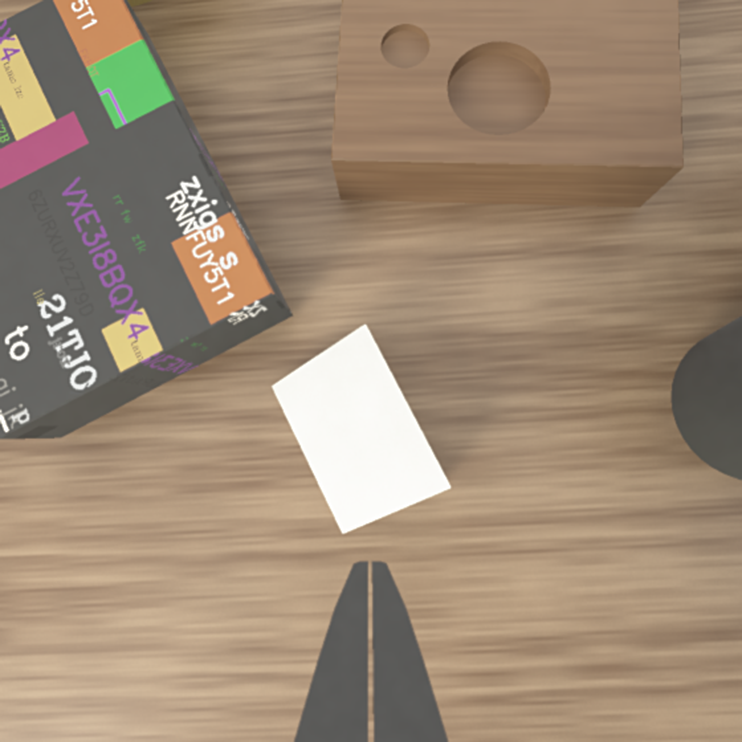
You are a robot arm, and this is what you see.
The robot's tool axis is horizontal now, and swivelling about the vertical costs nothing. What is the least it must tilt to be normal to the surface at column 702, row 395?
9°
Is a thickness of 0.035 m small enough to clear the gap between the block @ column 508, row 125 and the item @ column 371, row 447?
yep
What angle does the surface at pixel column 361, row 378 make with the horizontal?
26°
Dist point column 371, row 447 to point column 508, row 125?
0.138 m
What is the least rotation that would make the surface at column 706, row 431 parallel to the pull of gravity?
9°
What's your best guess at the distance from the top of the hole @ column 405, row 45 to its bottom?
0.003 m
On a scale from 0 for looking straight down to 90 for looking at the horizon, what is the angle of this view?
8°
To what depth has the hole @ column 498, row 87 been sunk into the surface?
0.006 m
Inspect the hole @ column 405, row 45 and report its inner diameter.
0.019 m
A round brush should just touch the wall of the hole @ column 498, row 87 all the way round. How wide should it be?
0.039 m
